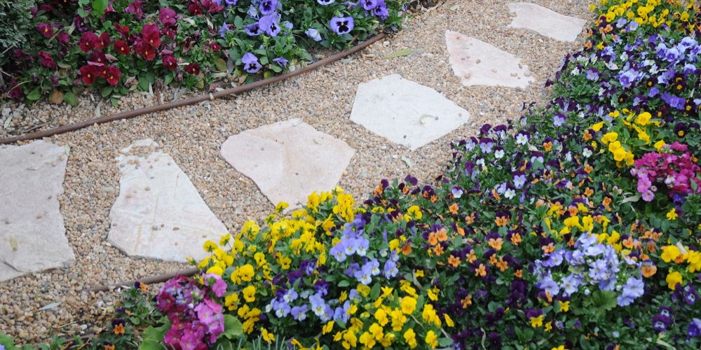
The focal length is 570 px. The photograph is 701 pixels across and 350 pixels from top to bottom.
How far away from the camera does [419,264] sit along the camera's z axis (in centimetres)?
201

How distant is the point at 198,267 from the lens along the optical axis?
2.17 metres

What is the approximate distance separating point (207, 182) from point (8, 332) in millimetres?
1026

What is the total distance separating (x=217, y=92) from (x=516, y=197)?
1.78 meters

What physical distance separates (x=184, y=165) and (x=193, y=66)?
662 millimetres

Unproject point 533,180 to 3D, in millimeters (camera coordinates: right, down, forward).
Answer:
(776, 22, 2418)

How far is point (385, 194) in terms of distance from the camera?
2477 millimetres

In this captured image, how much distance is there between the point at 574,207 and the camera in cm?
217

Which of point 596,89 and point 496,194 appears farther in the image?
point 596,89

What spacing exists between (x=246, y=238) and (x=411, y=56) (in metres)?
1.88

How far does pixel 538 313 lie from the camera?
1826mm

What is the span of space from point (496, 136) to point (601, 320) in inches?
47.5

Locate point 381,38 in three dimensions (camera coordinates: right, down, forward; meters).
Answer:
(0.20, -0.90, 3.75)

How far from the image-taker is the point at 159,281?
7.64ft

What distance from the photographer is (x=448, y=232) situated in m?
2.20

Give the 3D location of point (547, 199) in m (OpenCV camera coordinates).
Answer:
(0.81, 0.10, 2.35)

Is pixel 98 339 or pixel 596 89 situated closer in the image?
pixel 98 339

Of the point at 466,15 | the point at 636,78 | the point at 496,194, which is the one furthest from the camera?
the point at 466,15

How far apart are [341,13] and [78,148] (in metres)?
1.72

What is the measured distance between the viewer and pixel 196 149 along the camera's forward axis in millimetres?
2934

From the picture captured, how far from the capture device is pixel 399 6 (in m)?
3.85

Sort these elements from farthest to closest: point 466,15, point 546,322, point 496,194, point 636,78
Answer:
1. point 466,15
2. point 636,78
3. point 496,194
4. point 546,322

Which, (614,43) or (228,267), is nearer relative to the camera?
(228,267)
